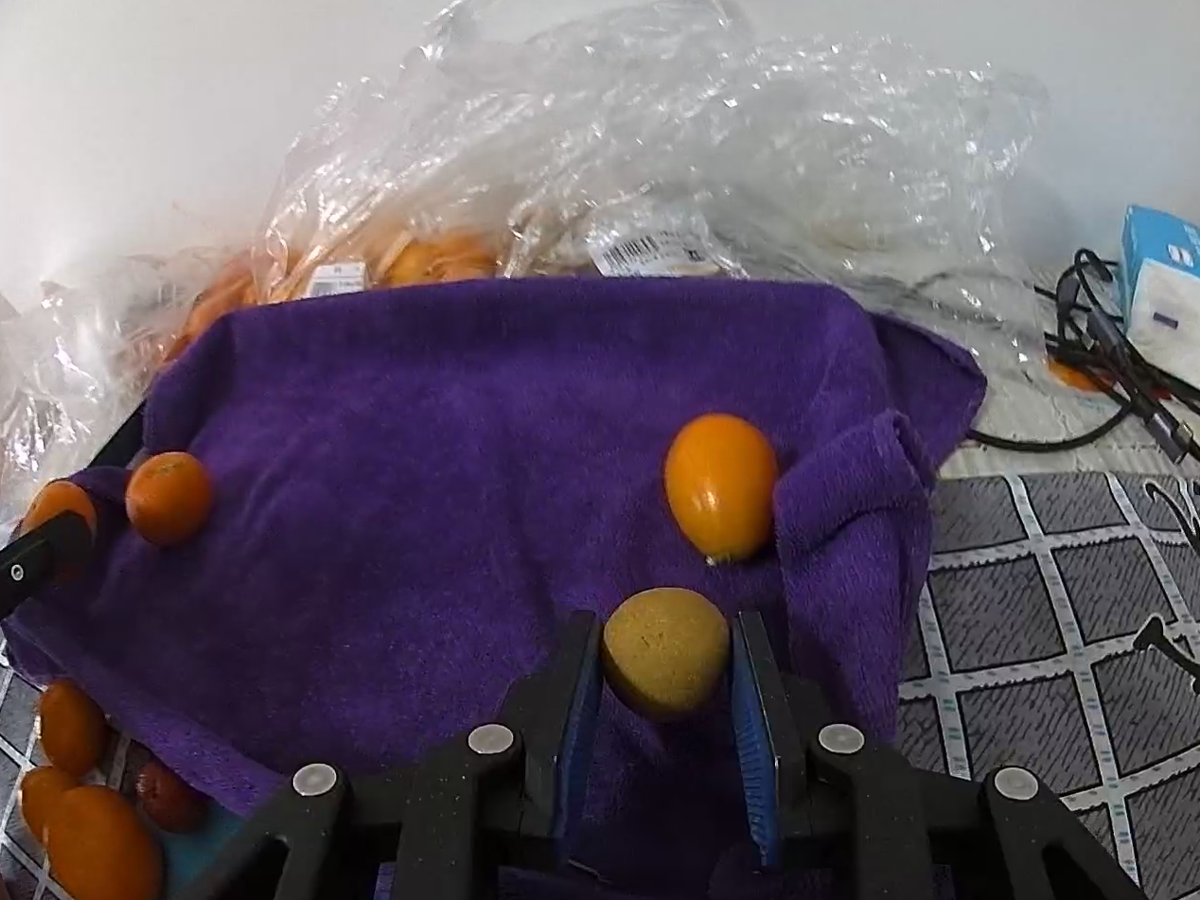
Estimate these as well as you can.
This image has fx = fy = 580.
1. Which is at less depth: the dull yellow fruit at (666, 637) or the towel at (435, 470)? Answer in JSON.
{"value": "dull yellow fruit"}
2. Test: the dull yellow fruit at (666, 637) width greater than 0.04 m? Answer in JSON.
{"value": false}
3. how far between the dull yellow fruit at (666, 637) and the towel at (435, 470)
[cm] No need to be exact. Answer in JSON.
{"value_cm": 13}
